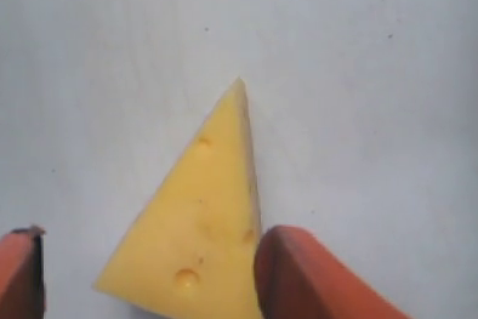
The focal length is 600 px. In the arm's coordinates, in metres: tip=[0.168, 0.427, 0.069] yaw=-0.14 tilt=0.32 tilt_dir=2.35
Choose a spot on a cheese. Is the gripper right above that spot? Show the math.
Cheese: at (199, 223)
Spot straight below the gripper: (195, 205)
Gap right in the image ≈ 0.002 m
Gap up in the image ≈ -0.006 m
Image right, in the arm's axes = (cos(yaw), sin(yaw)) = (cos(-0.14), sin(-0.14)) = (0.990, -0.140)
Image up, in the arm's axes = (-sin(yaw), cos(yaw)) = (0.140, 0.990)
Move = gap right × image right + gap up × image up = 0.002 × (0.990, -0.140) + (-0.006) × (0.140, 0.990) = (0.001, -0.006) m
Target = tip + move = (0.168, 0.427) + (0.001, -0.006) = (0.169, 0.421) m
Length of the move = √(0.001² + (-0.006)²) = 0.006 m
Lined up (within 0.02 m)? 0.006 < 0.02, so yes
